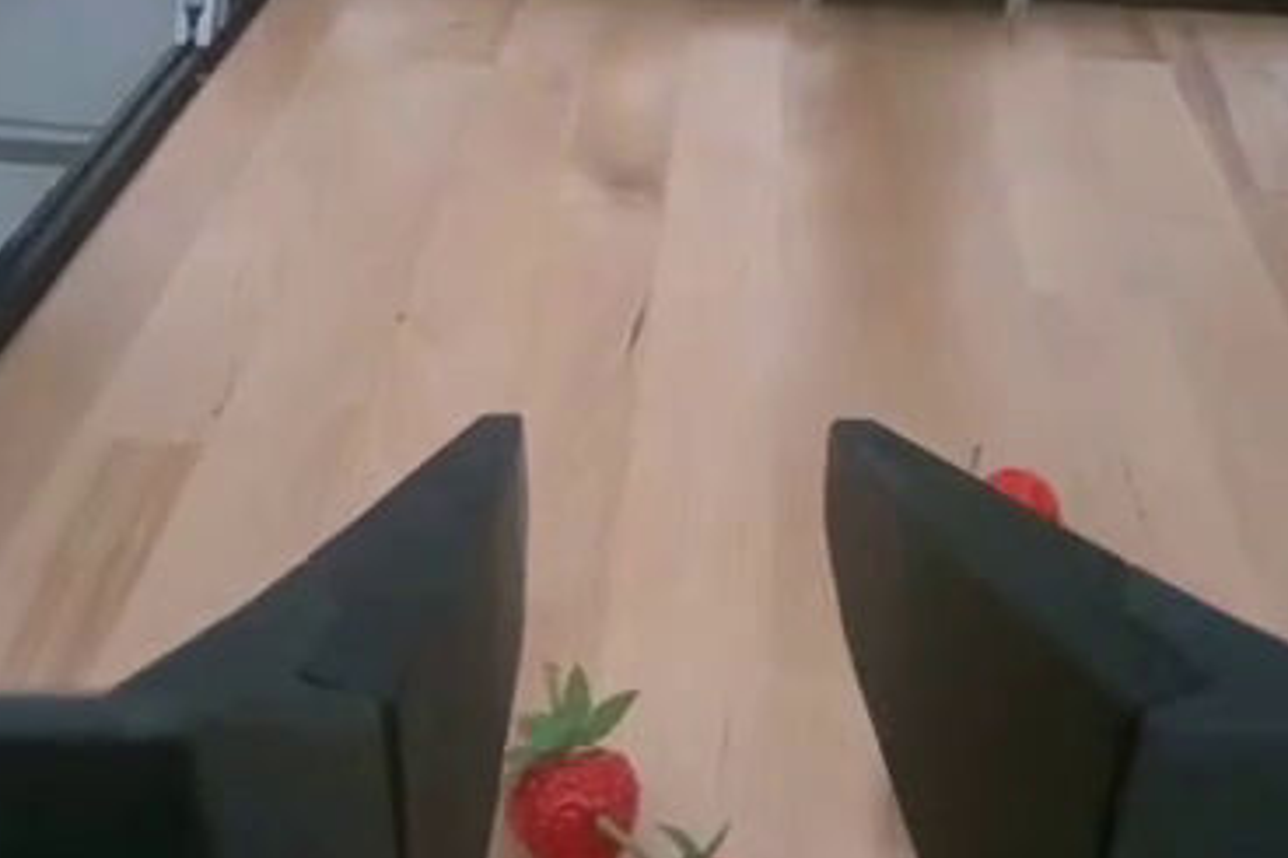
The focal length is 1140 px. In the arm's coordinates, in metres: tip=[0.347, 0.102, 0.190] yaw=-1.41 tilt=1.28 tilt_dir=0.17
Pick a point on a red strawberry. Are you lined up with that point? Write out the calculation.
Red strawberry: at (572, 800)
Spot straight below the gripper: below the image
Gap right in the image ≈ -0.010 m
Gap up in the image ≈ 0.067 m
Image right, in the arm's axes = (cos(yaw), sin(yaw)) = (cos(-1.41), sin(-1.41)) = (0.160, -0.987)
Image up, in the arm's axes = (-sin(yaw), cos(yaw)) = (0.987, 0.160)
Move = gap right · image right + gap up · image up = -0.010 · (0.160, -0.987) + 0.067 · (0.987, 0.160) = (0.065, 0.021) m
Goal = tip + move = (0.347, 0.102) + (0.065, 0.021) = (0.412, 0.123) m
Length of the move = √(0.065² + 0.021²) = 0.068 m
Lined up (within 0.02 m)? 0.068 ≥ 0.02, so no
